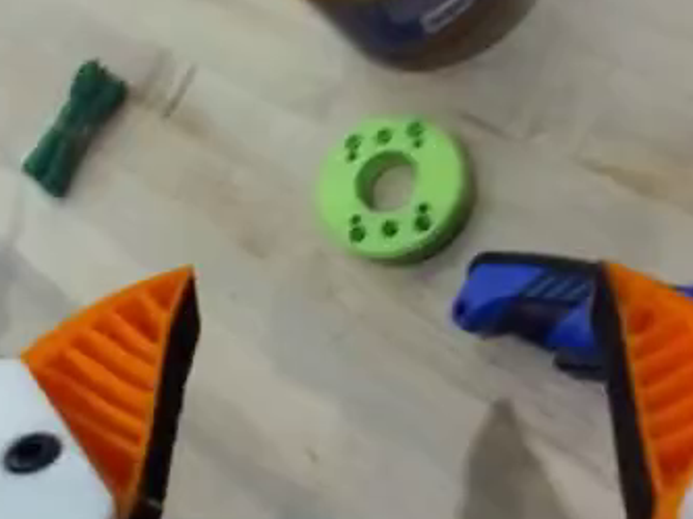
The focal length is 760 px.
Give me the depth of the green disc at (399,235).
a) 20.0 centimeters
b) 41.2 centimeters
b

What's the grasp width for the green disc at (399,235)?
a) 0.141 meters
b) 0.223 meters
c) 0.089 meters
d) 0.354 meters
c

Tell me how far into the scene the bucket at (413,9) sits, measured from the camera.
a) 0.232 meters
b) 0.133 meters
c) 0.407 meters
c

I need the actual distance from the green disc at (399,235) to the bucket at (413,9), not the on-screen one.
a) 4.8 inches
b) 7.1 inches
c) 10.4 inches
a

